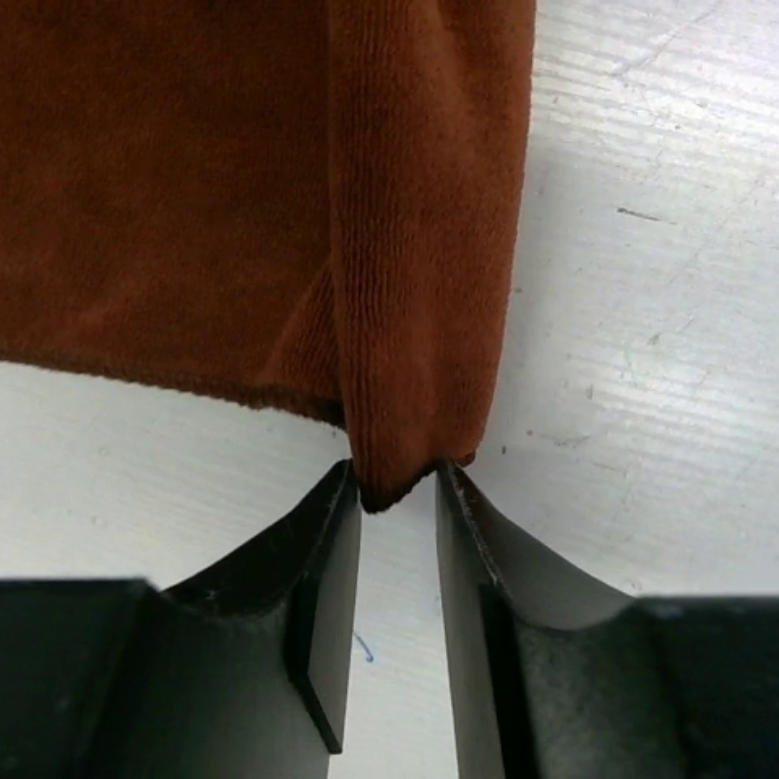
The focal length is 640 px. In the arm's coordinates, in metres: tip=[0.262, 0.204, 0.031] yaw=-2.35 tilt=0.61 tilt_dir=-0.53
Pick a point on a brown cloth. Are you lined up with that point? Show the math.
Brown cloth: at (247, 202)
Spot straight below the gripper: (396, 476)
Error right in the picture: about -0.041 m
Error up in the picture: about 0.061 m
Picture right, in the arm's axes = (cos(yaw), sin(yaw)) = (cos(-2.35), sin(-2.35)) = (-0.703, -0.711)
Picture up, in the arm's axes = (-sin(yaw), cos(yaw)) = (0.711, -0.703)
Move = error right * picture right + error up * picture up = -0.041 * (-0.703, -0.711) + 0.061 * (0.711, -0.703) = (0.072, -0.014) m
New position = tip + move = (0.262, 0.204) + (0.072, -0.014) = (0.334, 0.190) m
Distance to move = sqrt(0.072^2 + (-0.014)^2) = 0.073 m
Lined up (within 0.02 m)? 0.073 >= 0.02, so no
